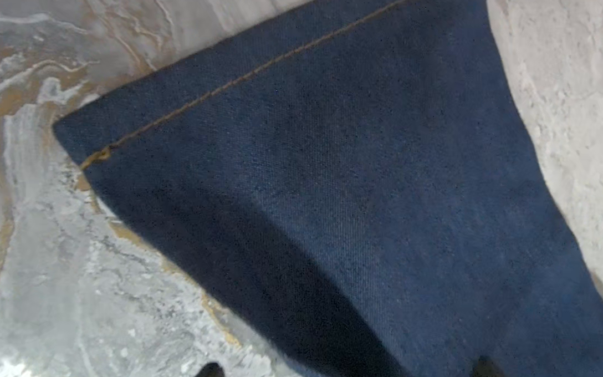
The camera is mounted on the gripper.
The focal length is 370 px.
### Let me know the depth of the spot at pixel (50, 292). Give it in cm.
13.6 centimetres

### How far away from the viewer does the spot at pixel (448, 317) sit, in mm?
159 millimetres

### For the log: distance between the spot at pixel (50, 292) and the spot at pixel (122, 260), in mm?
23 millimetres

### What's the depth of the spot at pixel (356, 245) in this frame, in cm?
14.9 centimetres

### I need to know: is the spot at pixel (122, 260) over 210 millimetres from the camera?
Nope

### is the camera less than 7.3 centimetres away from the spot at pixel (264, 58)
Nope

